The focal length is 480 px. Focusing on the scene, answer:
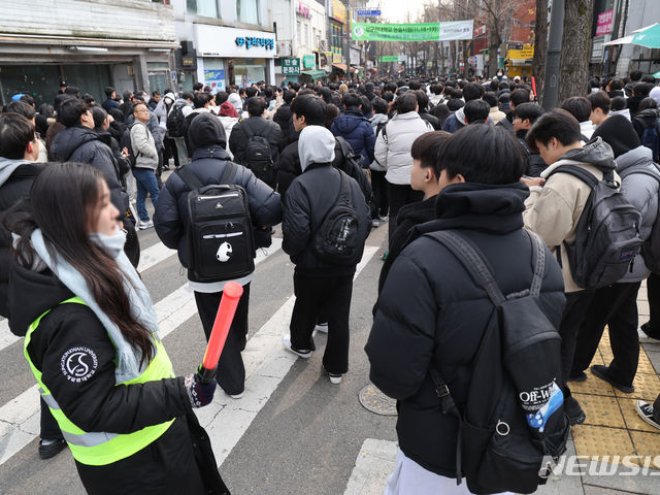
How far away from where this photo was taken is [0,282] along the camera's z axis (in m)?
2.99

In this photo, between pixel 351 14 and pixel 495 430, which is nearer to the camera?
pixel 495 430

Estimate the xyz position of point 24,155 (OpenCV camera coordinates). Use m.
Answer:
(-1.98, -0.60, 3.08)

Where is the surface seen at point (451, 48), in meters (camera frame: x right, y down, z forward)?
(15.41, -25.26, 61.46)

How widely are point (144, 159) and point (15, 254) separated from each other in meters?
6.45

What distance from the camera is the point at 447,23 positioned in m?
26.4

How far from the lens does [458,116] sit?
6966mm

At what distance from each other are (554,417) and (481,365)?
0.34m

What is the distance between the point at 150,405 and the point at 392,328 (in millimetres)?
864

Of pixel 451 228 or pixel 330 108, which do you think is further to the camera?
pixel 330 108

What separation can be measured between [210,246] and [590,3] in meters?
7.00

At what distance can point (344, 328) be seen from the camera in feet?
12.3

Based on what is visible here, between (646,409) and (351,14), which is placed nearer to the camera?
(646,409)

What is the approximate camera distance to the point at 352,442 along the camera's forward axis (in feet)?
10.5

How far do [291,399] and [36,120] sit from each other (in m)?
6.35

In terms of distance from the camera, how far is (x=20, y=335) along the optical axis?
5.33 ft

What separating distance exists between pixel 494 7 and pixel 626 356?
3418cm

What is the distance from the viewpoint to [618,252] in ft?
9.13

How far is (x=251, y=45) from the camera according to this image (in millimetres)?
29930

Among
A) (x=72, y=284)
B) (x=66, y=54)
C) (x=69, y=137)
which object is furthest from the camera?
(x=66, y=54)

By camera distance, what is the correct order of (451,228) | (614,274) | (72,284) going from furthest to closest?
1. (614,274)
2. (451,228)
3. (72,284)

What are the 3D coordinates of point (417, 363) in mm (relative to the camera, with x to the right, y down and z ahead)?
(306, 408, 1694)

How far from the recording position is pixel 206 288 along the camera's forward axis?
132 inches
